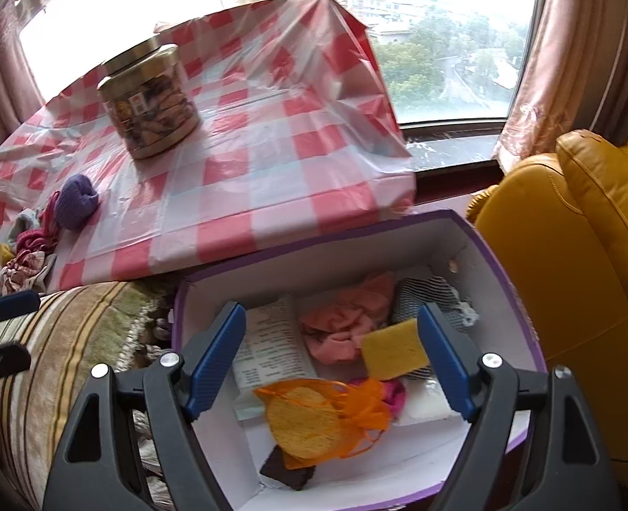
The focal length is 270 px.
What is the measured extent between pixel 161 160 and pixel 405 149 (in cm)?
32.5

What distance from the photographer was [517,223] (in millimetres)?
429

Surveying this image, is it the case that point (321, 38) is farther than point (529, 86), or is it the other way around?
point (529, 86)

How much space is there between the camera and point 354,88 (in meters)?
0.285

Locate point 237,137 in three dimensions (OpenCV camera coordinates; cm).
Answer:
(-10.4, -15.4, 32.6)

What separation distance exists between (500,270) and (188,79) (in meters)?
0.719

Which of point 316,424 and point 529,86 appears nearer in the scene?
point 316,424

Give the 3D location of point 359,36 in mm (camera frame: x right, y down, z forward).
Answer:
(63, -320, 300)

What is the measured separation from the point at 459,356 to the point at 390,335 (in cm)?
17.1

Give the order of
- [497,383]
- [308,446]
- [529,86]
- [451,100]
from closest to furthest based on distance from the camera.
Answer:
[497,383] → [308,446] → [529,86] → [451,100]

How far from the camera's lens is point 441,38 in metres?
0.738

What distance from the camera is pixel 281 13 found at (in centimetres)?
41.0

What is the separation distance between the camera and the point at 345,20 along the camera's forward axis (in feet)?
0.909

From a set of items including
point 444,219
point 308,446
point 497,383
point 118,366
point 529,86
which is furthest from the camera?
point 529,86

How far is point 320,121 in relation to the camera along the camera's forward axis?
1.049ft

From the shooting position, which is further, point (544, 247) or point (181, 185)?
point (544, 247)

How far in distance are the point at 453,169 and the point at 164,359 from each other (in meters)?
1.162

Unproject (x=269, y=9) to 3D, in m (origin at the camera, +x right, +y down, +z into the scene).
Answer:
(-0.120, -0.575, 0.438)

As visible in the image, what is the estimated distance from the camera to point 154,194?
0.285 m

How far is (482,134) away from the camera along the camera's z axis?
3.556ft

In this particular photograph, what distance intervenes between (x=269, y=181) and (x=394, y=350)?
0.207 metres

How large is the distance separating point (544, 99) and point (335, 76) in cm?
84.0

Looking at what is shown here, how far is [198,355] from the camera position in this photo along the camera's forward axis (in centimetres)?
8.1
